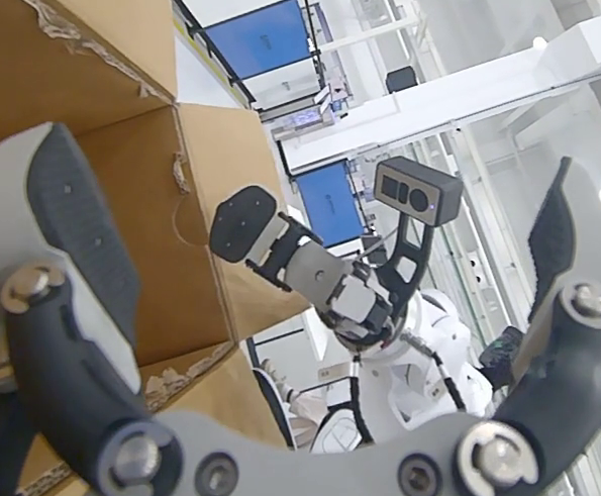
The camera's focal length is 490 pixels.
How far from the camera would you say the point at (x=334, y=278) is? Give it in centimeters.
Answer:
It's roughly 37.4 cm from the lens.
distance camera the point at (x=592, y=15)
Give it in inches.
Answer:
Close to 173.5 in.
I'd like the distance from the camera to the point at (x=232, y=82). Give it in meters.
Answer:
Its depth is about 4.929 m.
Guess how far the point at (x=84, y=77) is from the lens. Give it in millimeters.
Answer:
The depth is 343 mm.
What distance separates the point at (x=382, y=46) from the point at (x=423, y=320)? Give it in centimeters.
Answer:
Approximately 700.2 cm.
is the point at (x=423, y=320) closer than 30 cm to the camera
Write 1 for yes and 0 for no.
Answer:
0
